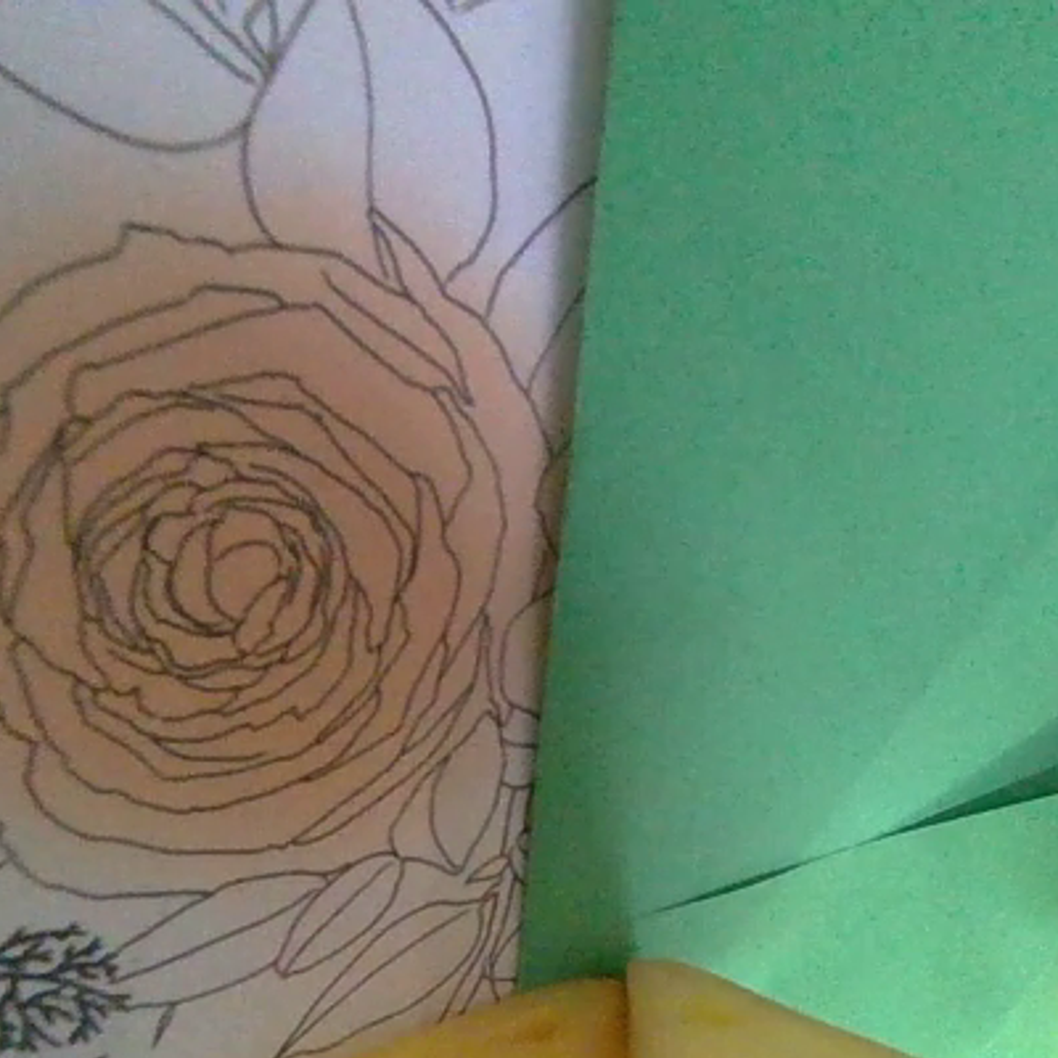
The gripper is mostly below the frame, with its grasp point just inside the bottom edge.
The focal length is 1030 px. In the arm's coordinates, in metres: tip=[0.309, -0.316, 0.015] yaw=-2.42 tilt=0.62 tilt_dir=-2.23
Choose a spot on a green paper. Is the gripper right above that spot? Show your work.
Green paper: at (940, 263)
Spot straight below the gripper: (613, 1013)
Error right in the image ≈ 0.031 m
Error up in the image ≈ 0.064 m
Image right, in the arm's axes = (cos(yaw), sin(yaw)) = (cos(-2.42), sin(-2.42)) = (-0.751, -0.661)
Image up, in the arm's axes = (-sin(yaw), cos(yaw)) = (0.661, -0.751)
Move = error right × image right + error up × image up = 0.031 × (-0.751, -0.661) + 0.064 × (0.661, -0.751) = (0.019, -0.069) m
Goal = tip + move = (0.309, -0.316) + (0.019, -0.069) = (0.328, -0.385) m
Length of the move = √(0.019² + (-0.069)²) = 0.072 m
Lined up (within 0.02 m)? 0.072 ≥ 0.02, so no
